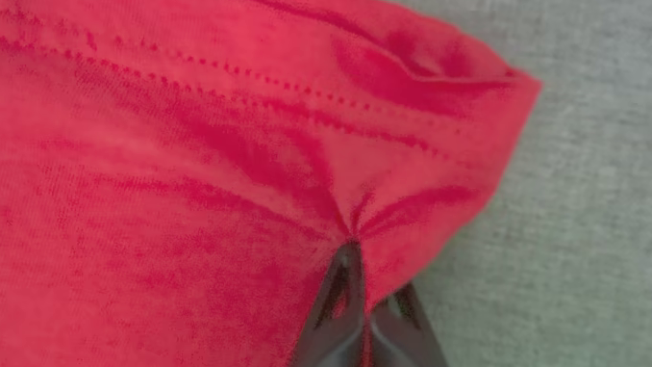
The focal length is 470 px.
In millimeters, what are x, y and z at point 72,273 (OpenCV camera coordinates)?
(-60, 21, 113)

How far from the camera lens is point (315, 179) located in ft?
0.37

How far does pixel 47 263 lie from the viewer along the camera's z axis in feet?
0.37

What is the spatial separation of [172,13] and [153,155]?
3.4 cm

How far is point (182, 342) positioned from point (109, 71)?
0.223 ft

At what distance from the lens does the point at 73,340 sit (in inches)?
4.22

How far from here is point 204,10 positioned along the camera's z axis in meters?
0.11

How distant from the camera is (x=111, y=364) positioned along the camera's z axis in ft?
0.35

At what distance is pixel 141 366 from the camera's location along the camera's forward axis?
105mm

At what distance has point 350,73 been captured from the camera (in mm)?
107

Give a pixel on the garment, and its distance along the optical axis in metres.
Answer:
(35, 224), 0.118 metres

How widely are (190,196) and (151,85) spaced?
0.03m

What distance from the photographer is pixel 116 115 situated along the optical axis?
0.12 metres

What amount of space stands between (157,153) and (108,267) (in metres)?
0.03

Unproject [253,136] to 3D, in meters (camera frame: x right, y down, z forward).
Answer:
(-0.018, -0.011, 0.119)
